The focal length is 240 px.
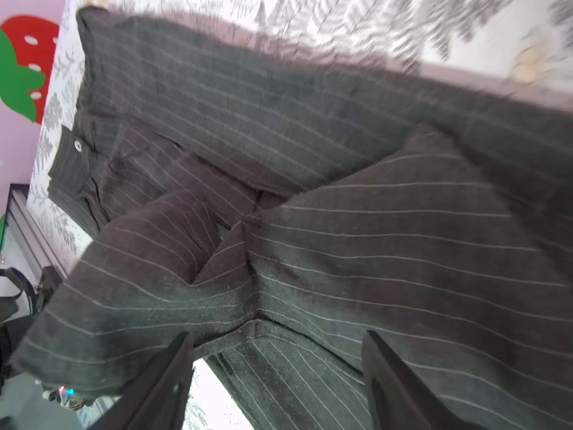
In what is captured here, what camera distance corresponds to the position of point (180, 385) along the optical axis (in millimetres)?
83

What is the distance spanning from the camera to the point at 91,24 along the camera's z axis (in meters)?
0.253

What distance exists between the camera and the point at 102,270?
4.36 inches

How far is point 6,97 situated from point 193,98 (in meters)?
0.441

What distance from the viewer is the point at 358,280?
0.415 feet

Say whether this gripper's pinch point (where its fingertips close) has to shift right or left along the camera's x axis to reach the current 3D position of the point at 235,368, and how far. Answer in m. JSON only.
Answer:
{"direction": "left", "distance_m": 0.035}

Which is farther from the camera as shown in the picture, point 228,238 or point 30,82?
point 30,82

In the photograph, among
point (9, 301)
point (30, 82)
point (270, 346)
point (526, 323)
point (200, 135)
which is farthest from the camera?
point (30, 82)

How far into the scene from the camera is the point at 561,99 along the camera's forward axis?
0.114m

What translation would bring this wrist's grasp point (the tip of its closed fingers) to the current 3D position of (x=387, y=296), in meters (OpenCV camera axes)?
(0.053, -0.011, 0.025)

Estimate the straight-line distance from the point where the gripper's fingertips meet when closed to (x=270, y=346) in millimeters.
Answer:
88

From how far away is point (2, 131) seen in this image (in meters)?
0.398

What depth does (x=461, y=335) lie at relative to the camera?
0.357 feet

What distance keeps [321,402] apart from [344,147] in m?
0.150

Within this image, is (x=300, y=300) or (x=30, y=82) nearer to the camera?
(x=300, y=300)

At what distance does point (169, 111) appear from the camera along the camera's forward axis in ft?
0.716

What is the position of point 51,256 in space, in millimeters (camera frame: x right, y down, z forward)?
(-368, 61, 367)

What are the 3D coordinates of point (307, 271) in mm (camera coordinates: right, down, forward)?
(11, 29, 137)

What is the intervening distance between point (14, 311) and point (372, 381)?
38.2 centimetres

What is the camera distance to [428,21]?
136 millimetres

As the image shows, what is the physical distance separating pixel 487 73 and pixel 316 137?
9.0 cm

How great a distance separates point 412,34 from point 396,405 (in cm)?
16.8

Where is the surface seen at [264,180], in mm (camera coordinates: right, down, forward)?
(-17, -24, 179)

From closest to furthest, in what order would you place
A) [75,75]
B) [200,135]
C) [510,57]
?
[510,57] → [200,135] → [75,75]

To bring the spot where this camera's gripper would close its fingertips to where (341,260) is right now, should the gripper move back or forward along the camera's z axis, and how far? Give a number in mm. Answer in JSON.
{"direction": "forward", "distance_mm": 34}

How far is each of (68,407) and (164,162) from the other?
323 mm

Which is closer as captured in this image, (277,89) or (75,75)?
(277,89)
